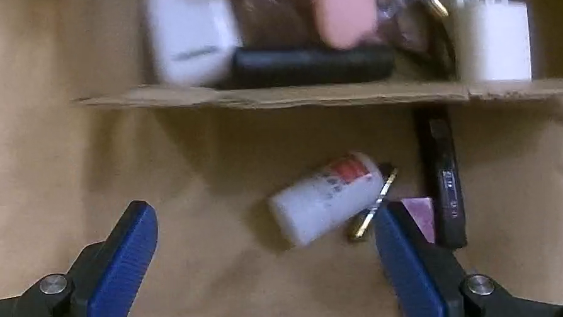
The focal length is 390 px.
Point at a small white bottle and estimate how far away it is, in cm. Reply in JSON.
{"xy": [325, 198], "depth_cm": 16.1}
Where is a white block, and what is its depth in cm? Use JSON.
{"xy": [495, 40], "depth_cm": 17.3}
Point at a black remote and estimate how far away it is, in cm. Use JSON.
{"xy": [444, 179], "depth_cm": 18.7}
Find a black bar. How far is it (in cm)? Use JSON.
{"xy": [312, 65], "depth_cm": 18.1}
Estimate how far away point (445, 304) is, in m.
0.065
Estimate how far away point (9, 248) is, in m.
0.154
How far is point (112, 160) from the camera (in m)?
0.175
